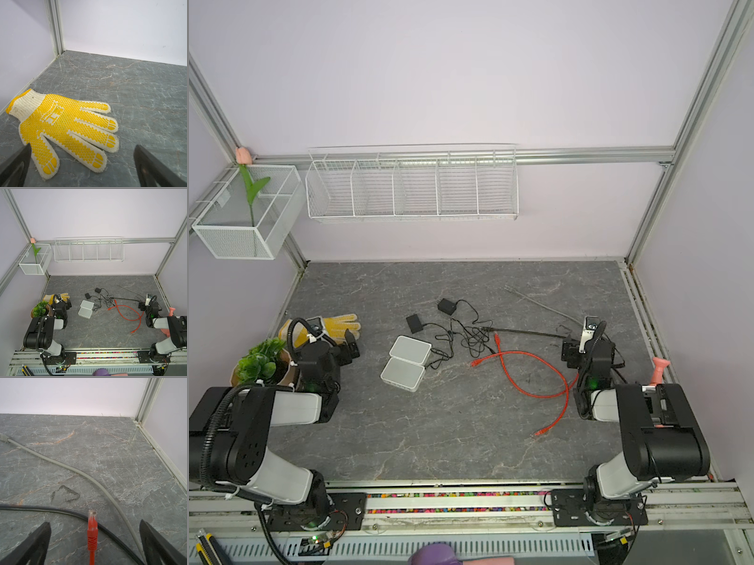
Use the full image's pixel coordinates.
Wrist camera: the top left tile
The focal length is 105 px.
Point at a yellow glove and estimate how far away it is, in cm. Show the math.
Pixel: (63, 129)
Edges: (20, 136), (117, 123)
Size in the image = sqrt((117 - 20)^2 + (136 - 123)^2) = 98 px
Physical size ≈ 18.6 cm
Distance from the camera = focal length * physical size / size in the image = 105 * 18.6 / 98 = 19.9 cm
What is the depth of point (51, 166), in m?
0.161
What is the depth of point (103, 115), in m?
0.218
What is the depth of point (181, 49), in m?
0.342
